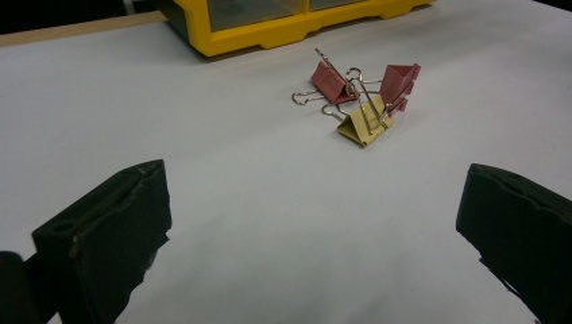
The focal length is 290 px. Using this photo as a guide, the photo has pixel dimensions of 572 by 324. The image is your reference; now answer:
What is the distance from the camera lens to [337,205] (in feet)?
0.601

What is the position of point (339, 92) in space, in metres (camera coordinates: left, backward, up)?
(-0.045, -0.248, 0.059)

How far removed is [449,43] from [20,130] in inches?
17.45

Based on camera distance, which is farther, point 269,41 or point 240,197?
point 269,41

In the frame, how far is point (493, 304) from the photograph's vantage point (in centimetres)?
14.6

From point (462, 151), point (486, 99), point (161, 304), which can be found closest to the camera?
point (161, 304)

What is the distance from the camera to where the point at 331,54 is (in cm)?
32.5

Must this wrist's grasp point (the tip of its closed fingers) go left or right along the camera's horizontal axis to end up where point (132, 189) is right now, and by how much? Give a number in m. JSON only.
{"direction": "left", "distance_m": 0.048}

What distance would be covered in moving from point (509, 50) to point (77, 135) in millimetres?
464

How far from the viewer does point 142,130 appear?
22.4 cm

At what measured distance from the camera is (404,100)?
244mm

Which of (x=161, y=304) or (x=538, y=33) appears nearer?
(x=161, y=304)

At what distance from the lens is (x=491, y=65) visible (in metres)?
0.326

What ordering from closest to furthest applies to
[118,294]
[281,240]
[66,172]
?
[118,294]
[281,240]
[66,172]

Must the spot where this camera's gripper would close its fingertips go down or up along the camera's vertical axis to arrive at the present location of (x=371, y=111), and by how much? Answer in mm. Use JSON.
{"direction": "up", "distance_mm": 47}

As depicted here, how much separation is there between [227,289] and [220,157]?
0.094m

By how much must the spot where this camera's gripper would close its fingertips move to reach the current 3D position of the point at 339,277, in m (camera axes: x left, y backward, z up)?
(-0.018, -0.038, -0.052)

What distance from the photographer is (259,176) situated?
0.648 feet

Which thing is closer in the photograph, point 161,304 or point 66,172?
point 161,304

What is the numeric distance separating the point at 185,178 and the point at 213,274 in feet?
0.230

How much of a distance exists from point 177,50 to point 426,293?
12.32 inches

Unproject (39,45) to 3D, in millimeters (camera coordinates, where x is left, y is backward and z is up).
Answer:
(260, -307, 124)

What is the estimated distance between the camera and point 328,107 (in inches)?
10.03

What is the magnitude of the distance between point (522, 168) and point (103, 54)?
0.391 meters

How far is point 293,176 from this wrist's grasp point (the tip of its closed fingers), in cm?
8.5

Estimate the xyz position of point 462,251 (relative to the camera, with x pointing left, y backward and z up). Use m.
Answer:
(-0.100, -0.165, -0.051)

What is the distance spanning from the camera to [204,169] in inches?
7.85
